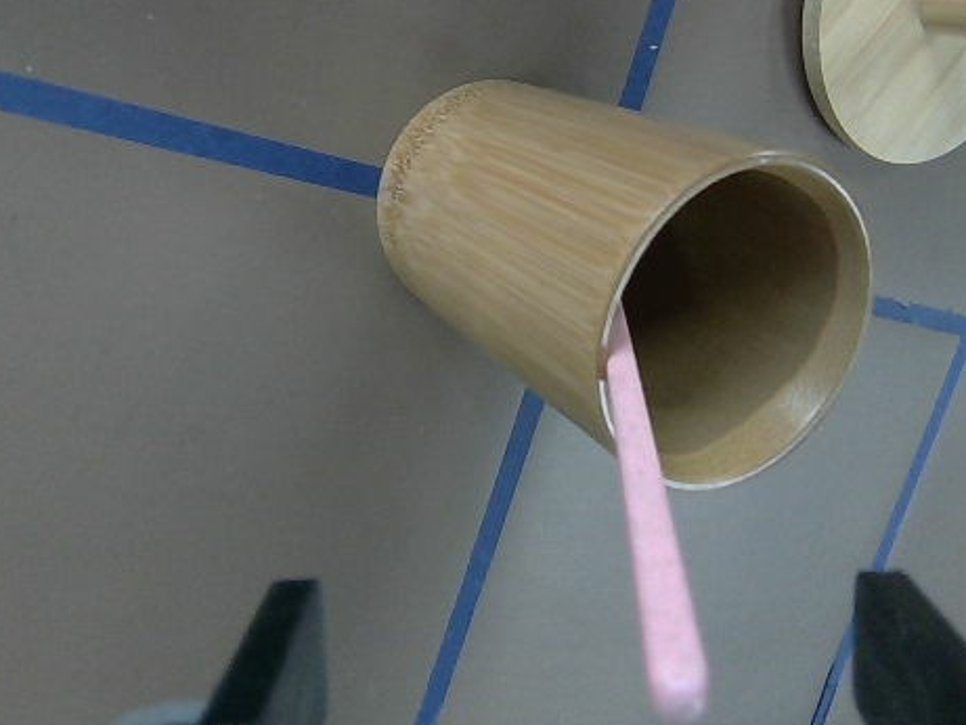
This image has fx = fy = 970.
How long do you think the cup at x=533, y=206 is, in metres? Tell me briefly.
Answer: It comes to about 0.147 m.
I'd like to know the width of the cup at x=533, y=206. Answer in metres. Tell me briefly.
Answer: 0.073 m, roughly.
